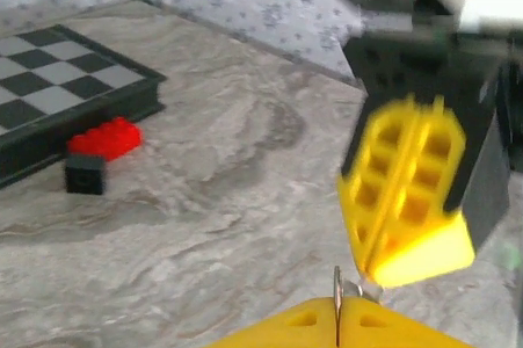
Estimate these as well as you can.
If you cut the picture in two and binned the half without the part of the checkerboard @ 46,84, which half, left or right, did you bin?
A: left B: right
B
Would you be wrong to say the red block @ 116,137 is in neither the centre nor the right of the picture?
A: yes B: no
B
